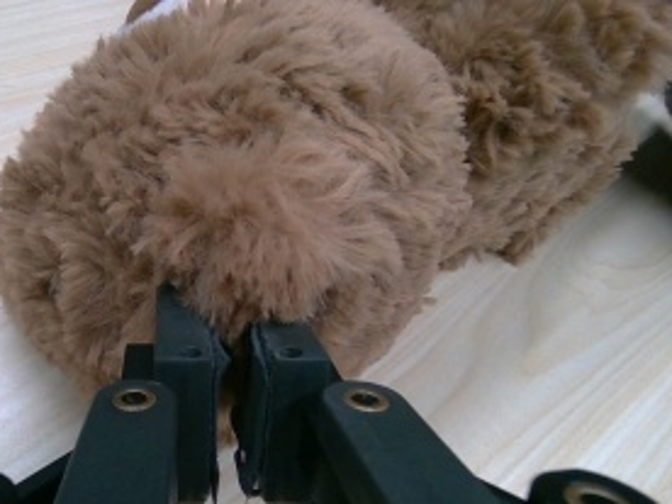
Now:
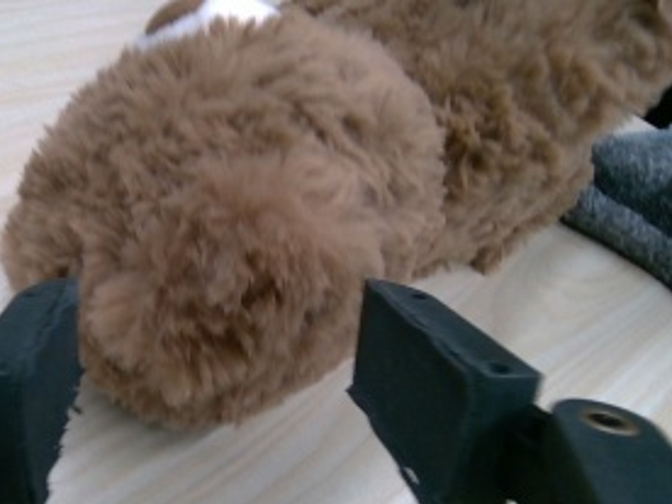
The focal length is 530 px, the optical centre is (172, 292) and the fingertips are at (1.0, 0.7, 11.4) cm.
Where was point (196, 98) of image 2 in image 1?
[174, 81]
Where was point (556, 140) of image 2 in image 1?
[597, 100]
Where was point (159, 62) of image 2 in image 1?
[134, 46]
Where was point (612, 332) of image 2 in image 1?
[661, 321]
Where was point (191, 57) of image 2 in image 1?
[167, 37]
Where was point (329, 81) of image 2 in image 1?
[324, 49]
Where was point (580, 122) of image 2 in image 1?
[625, 78]
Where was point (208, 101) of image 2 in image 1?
[187, 82]
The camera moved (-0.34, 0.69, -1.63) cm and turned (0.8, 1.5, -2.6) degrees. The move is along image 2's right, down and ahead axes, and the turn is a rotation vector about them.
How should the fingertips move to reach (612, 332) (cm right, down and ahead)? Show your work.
Match in image 1: (661, 321)
Lens distortion: small
With the camera's turn undone = (661, 321) rotated by (-0.8, -1.5, 2.6) degrees = (635, 349)
Parallax in x = 635 - 612 = 23 px
Pixels from centre = 635 - 172 = 463 px
Depth = (focal length × move right - pixels from centre × move ahead) / parallax = (530 × (-0.34) - 463 × (-1.63)) / 23 = (-180.2 - (-754.69)) / 23 = 574.49 / 23 = 25.0 cm
Right of the camera ≈ 21.0 cm
Down from the camera ≈ 1.9 cm
From the fingertips = (right, down, depth) - fingertips = (21.0, 1.9, 25.0) - (1.0, 0.7, 11.4) = (20.0, 1.2, 13.6) cm
Between the fingers? no
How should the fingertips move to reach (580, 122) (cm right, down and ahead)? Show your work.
Match in image 1: (625, 78)
Lens distortion: small
With the camera's turn undone = (625, 78) rotated by (-0.8, -1.5, 2.6) degrees = (608, 111)
Parallax in x = 608 - 580 = 28 px
Pixels from centre = 608 - 172 = 436 px
Depth = (focal length × move right - pixels from centre × move ahead) / parallax = (530 × (-0.34) - 436 × (-1.63)) / 28 = (-180.2 - (-710.68)) / 28 = 530.48 / 28 = 18.9 cm
Right of the camera ≈ 14.7 cm
Down from the camera ≈ -6.2 cm
From the fingertips = (right, down, depth) - fingertips = (14.7, -6.2, 18.9) - (1.0, 0.7, 11.4) = (13.7, -6.9, 7.5) cm
Between the fingers? no
